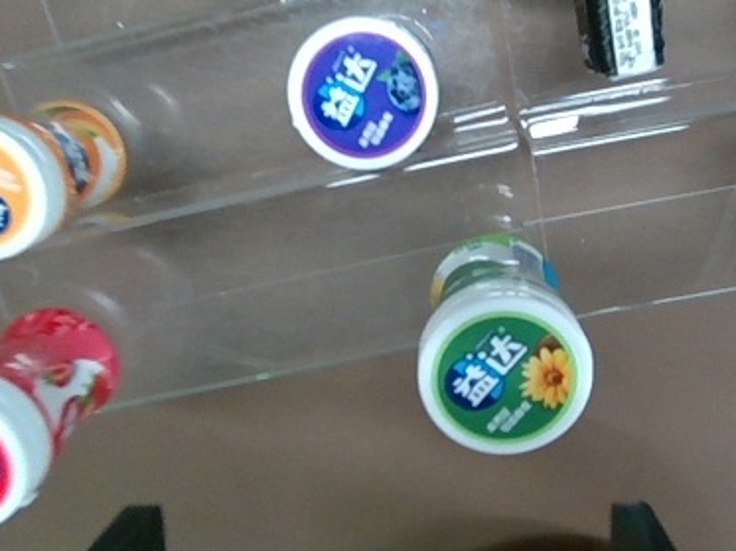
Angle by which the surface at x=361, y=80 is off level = 1°
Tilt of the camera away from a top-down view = 19°
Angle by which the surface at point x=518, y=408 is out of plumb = 88°
